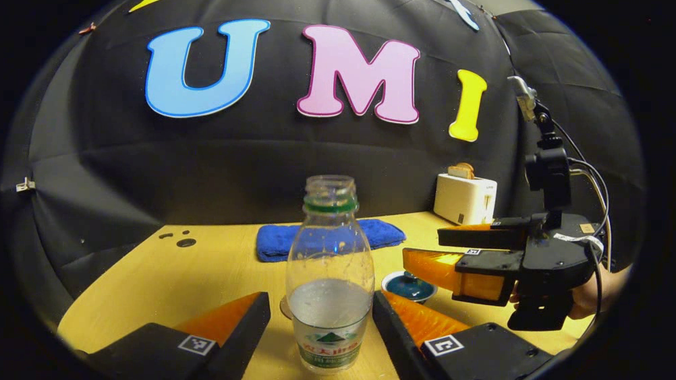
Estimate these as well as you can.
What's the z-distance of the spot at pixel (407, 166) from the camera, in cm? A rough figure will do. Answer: About 64cm from the camera.
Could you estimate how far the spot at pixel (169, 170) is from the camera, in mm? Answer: About 411mm.
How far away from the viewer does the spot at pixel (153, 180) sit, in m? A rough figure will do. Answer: Looks like 0.40m.
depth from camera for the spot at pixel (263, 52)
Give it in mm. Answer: Maybe 398mm.
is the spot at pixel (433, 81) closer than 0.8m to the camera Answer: Yes
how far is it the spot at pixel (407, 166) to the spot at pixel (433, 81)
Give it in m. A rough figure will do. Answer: Approximately 0.34m.
